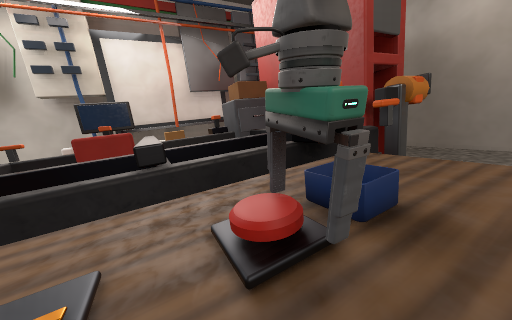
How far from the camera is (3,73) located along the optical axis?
3.042m

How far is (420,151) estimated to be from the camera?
375.7 cm

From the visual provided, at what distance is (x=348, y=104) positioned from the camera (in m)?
0.166

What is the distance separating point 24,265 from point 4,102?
473.2 centimetres

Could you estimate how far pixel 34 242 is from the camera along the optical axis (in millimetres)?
338

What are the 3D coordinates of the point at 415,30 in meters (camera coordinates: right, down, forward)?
(3.146, -2.554, 3.839)

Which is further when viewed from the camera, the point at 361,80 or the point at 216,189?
the point at 361,80

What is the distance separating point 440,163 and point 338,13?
532 mm

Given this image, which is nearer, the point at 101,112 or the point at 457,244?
the point at 457,244

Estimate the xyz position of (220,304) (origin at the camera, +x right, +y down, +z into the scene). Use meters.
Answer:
(-0.033, 0.134, 0.181)

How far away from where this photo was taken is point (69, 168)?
120.8cm

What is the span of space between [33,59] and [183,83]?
220.9 centimetres

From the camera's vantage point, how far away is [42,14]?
2.999m

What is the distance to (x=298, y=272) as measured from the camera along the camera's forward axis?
20.7cm

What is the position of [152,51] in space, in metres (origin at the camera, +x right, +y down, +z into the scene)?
(-2.017, -2.114, 3.792)

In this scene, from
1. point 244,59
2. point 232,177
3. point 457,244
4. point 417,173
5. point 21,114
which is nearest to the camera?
point 244,59

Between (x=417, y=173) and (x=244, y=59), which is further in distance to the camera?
(x=417, y=173)

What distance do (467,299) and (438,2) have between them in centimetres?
540.8

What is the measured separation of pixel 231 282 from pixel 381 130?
90.86 inches

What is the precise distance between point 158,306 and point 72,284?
0.109m

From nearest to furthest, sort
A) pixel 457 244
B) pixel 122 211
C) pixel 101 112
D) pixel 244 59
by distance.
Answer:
pixel 244 59 → pixel 457 244 → pixel 122 211 → pixel 101 112

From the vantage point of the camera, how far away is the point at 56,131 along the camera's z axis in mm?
3411

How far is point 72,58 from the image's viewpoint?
10.560ft
